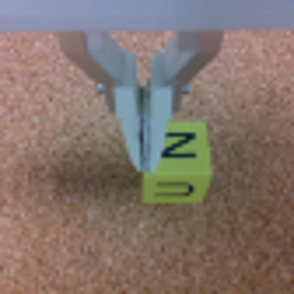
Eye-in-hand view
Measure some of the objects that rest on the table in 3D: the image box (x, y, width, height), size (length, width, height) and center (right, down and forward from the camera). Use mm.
- yellow letter cube: [144, 122, 70, 81], [36, 35, 33], [16, 10, 208] mm

